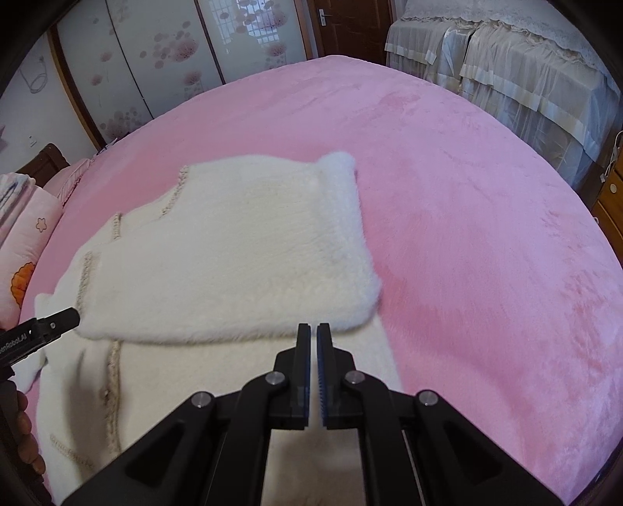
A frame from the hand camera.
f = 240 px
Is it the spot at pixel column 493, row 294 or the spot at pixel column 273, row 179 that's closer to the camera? the spot at pixel column 493, row 294
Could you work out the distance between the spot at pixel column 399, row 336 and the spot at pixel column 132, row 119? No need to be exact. approx. 98 inches
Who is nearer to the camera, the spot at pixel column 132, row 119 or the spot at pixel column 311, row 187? the spot at pixel column 311, row 187
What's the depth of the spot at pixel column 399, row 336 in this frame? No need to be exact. approx. 6 inches
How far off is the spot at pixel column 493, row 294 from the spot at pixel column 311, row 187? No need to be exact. approx. 8 inches
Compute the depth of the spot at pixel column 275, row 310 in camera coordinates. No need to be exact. approx. 7 inches
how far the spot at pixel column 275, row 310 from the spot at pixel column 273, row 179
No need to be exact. approx. 6 inches
